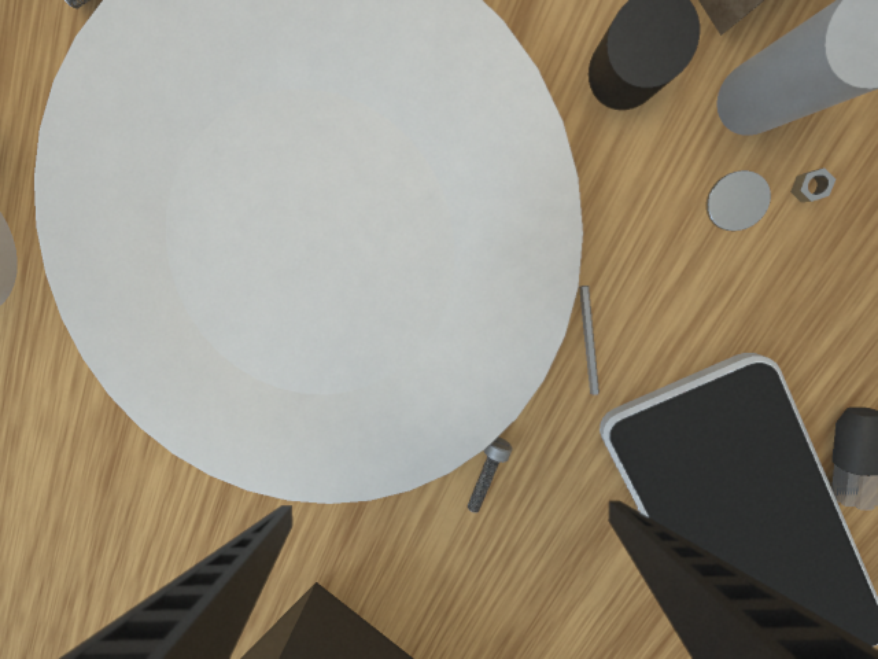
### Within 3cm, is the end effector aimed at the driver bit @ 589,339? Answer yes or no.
no

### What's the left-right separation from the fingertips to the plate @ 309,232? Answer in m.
left: 0.054m

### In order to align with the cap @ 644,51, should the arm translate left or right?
right

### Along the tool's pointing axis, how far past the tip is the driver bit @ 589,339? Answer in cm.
5.6cm

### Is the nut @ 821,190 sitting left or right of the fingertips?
right

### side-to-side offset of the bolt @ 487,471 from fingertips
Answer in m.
right: 0.018m

